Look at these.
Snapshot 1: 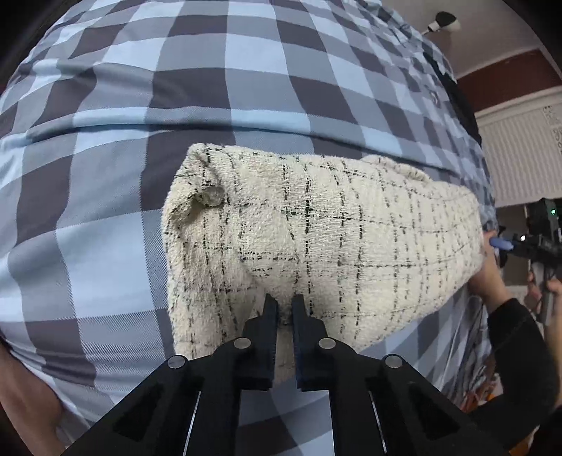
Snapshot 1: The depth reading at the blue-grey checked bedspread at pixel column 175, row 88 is 154mm.
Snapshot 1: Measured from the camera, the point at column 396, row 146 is 281mm away.
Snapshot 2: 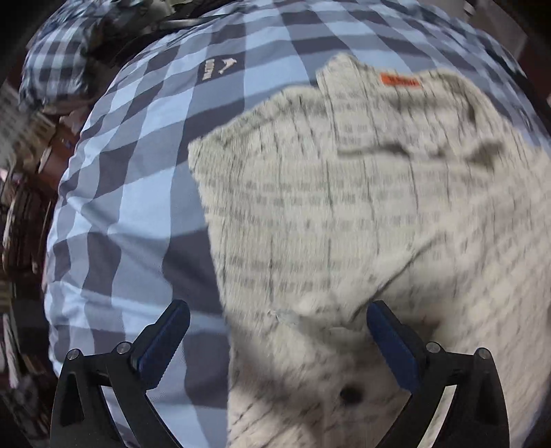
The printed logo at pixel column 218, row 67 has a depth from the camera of 262mm.
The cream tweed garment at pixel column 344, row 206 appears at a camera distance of 166mm.
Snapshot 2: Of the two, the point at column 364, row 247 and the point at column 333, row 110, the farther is the point at column 333, row 110.
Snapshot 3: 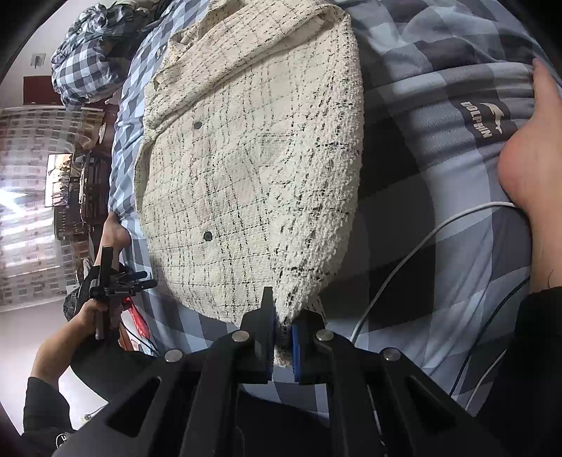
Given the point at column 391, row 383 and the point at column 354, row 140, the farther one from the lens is the point at column 354, row 140.
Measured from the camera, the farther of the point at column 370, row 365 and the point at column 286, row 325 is the point at column 286, row 325.
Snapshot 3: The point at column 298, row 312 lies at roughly 100mm from the camera.
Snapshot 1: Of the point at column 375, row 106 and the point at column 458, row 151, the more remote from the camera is the point at column 458, row 151.
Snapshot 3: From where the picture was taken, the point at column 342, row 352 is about 69mm away.
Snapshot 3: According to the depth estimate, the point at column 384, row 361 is 64mm from the camera.
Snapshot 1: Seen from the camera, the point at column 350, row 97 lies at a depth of 251mm.
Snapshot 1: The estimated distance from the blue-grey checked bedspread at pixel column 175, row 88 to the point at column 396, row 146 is 310mm.
